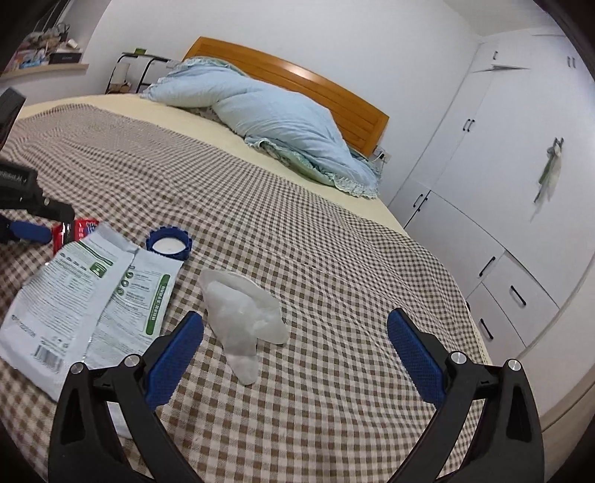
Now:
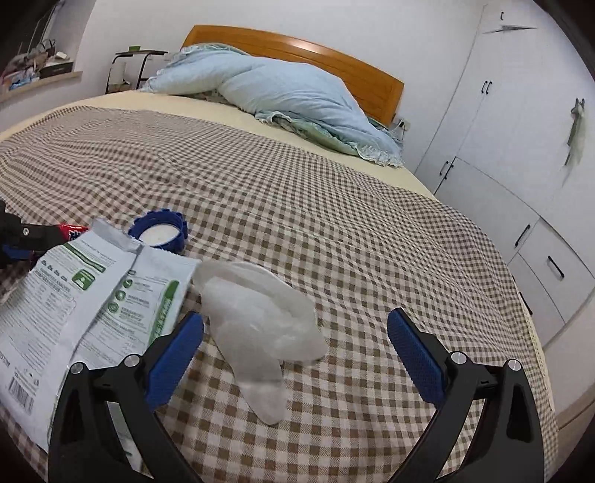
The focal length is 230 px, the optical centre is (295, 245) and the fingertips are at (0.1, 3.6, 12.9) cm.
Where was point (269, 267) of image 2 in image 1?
[250, 278]
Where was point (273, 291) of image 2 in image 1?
[253, 294]
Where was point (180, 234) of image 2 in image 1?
[186, 248]
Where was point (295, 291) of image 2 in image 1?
[268, 296]
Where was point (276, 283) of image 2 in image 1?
[256, 288]
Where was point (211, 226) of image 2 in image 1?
[207, 243]
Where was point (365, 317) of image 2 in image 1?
[319, 321]
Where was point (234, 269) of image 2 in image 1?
[226, 276]
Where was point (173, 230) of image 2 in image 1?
[180, 244]
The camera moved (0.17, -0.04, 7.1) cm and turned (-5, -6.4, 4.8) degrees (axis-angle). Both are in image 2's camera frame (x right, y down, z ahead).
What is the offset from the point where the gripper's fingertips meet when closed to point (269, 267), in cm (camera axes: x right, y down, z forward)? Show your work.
Match in image 1: (250, 278)
Lens distortion: too large to triangulate
Estimated depth ≈ 19.8 cm
Right of the camera = (x − centre x) × depth / focal length = (269 − 295) × 19.8 / 230 = -2.2 cm
Down from the camera = (y − centre y) × depth / focal length = (267 − 245) × 19.8 / 230 = 1.9 cm
From the fingertips = (right, down, depth) − fingertips = (-2.2, 1.9, 19.8) − (0.1, 3.6, 12.9) = (-2.3, -1.7, 6.9) cm
Is that point where the fingertips would close? no
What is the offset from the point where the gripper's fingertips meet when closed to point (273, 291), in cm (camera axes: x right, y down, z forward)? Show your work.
Match in image 1: (253, 294)
Lens distortion: small
Corrected for the turn = (253, 294) rotated by (5, 6.4, -4.8) degrees = (283, 275)
Parallax in y = 275 − 291 = -16 px
Pixels from centre = 275 − 245 = 30 px
Depth = (focal length × move down − pixels from centre × move ahead) / parallax = (230 × (-0.04) − 30 × 7.1) / (-16) = (-9.2 − 213) / (-16) = -222.2 / (-16) = 13.9 cm
Right of the camera = (x − centre x) × depth / focal length = (273 − 295) × 13.9 / 230 = -1.3 cm
Down from the camera = (y − centre y) × depth / focal length = (291 − 245) × 13.9 / 230 = 2.8 cm
From the fingertips = (right, down, depth) − fingertips = (-1.3, 2.8, 13.9) − (0.1, 3.6, 12.9) = (-1.4, -0.8, 1.0) cm
Is that point where the fingertips would close? maybe
